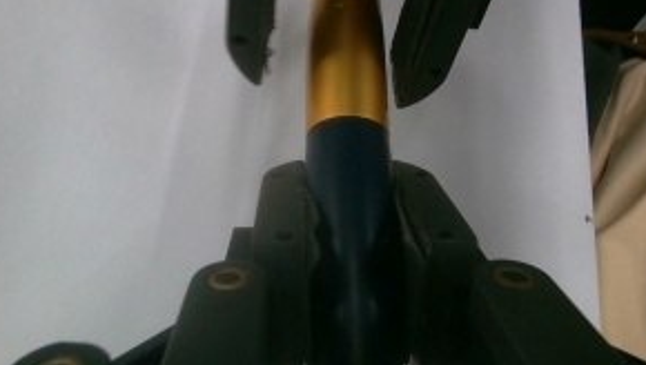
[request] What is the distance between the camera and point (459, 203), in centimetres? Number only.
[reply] 15.6
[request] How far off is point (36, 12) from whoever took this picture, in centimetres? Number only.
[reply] 14.6
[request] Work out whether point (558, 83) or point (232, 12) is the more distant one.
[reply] point (558, 83)
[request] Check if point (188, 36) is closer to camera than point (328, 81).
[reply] Nope
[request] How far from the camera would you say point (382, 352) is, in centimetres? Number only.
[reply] 7.3
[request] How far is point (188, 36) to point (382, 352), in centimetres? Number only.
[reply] 12.2
